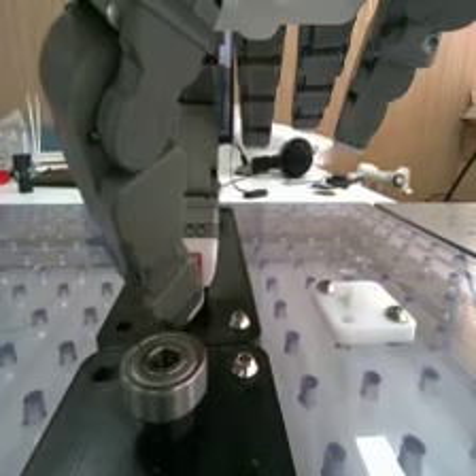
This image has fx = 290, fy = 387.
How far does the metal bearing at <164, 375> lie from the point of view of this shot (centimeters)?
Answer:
approx. 7.8 centimeters
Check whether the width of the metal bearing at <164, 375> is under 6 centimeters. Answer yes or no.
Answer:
yes
